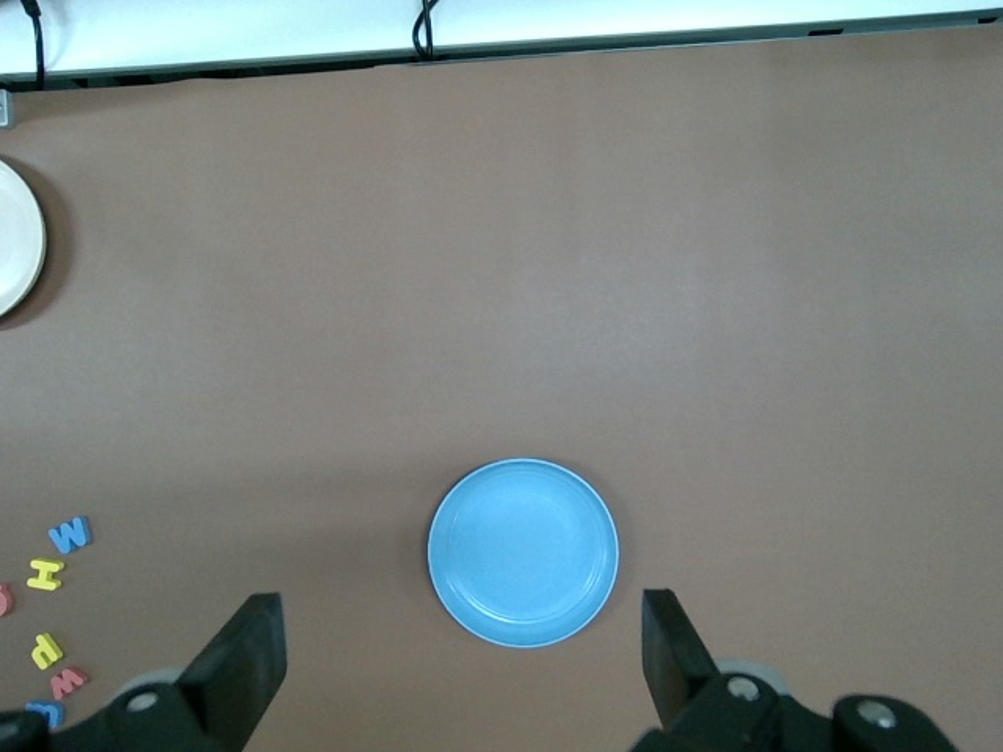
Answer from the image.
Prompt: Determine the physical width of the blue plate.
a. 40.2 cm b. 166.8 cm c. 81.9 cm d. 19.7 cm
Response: d

